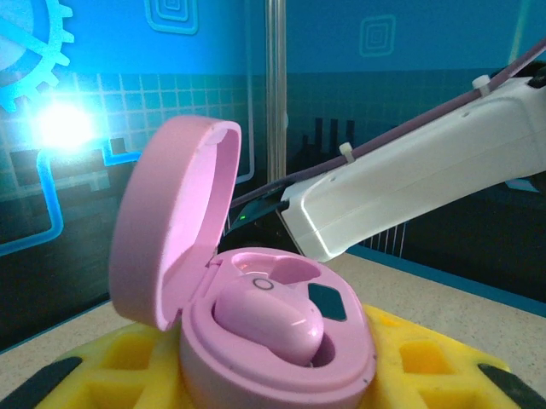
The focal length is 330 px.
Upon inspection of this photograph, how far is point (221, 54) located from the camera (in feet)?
2.399

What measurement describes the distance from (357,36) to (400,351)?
0.761 m

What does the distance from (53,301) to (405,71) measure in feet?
2.575

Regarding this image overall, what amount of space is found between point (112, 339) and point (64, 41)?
59.4 centimetres

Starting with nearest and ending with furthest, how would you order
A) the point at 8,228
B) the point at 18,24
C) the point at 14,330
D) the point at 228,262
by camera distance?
1. the point at 228,262
2. the point at 18,24
3. the point at 8,228
4. the point at 14,330

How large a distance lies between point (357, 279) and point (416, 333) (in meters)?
0.639

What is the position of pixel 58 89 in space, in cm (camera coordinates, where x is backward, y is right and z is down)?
(-51.2, -33.4, -17.8)

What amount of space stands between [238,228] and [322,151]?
2.074 feet

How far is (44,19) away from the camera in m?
0.483

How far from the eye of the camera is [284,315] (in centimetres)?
6.0

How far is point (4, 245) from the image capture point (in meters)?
0.500

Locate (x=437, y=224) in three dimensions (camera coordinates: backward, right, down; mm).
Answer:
(-701, 348, 44)

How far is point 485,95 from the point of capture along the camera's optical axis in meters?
0.221

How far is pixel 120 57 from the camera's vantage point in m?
0.574

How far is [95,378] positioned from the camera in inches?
2.19

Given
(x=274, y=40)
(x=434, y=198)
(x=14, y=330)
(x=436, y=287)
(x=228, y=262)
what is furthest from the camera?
(x=274, y=40)

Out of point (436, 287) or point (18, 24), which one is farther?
point (436, 287)

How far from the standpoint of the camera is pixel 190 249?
0.092 m

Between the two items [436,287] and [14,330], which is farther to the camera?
[436,287]

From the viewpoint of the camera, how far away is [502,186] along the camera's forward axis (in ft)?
1.982

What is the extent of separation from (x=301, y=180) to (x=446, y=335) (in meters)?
0.419

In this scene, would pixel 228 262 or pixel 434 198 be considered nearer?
pixel 228 262

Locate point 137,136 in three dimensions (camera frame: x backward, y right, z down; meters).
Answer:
(-0.627, -0.256, -0.128)
